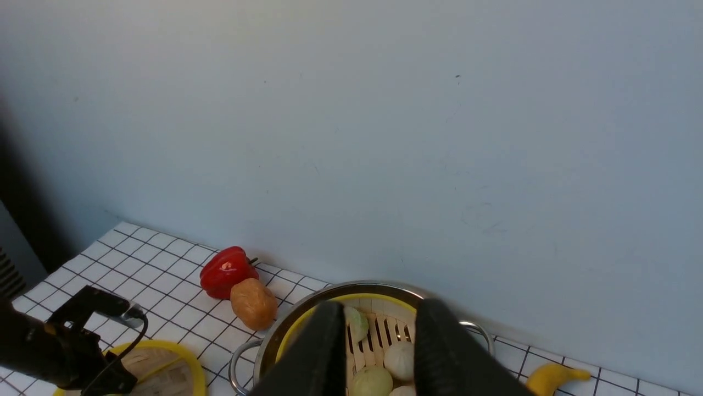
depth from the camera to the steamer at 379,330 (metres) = 0.684
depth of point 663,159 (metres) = 0.498
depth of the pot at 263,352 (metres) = 0.674
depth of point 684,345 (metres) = 0.611
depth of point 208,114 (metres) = 0.758
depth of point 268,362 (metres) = 0.665
